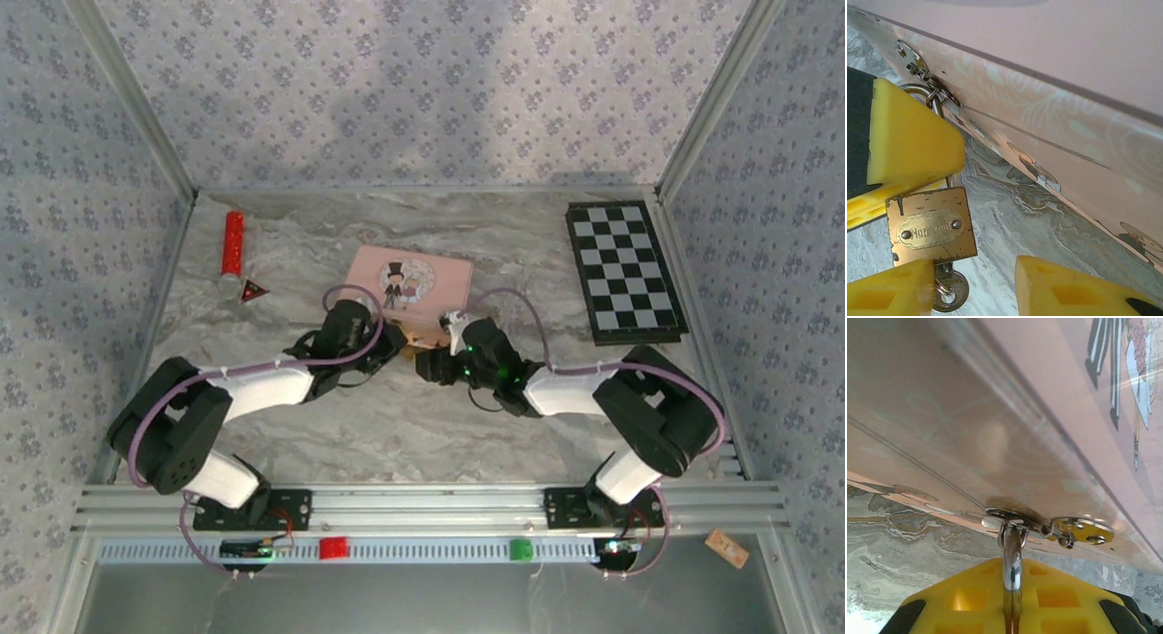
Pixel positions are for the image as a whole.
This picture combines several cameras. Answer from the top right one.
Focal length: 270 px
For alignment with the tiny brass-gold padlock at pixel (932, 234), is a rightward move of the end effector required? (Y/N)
N.

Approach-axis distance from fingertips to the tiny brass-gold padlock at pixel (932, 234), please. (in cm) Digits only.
0.6

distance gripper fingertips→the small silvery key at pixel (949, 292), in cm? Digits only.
1.1

